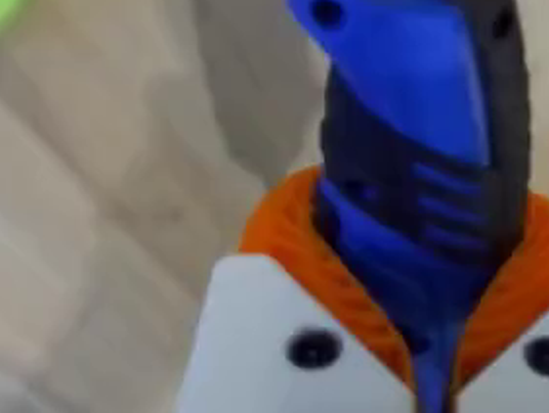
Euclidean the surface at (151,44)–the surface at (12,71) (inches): 2.2
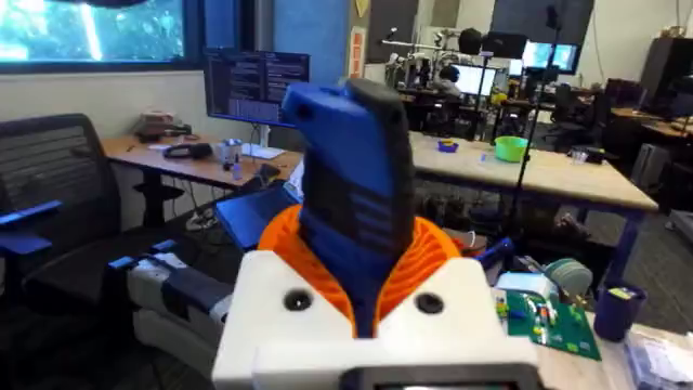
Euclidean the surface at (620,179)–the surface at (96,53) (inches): 122.6
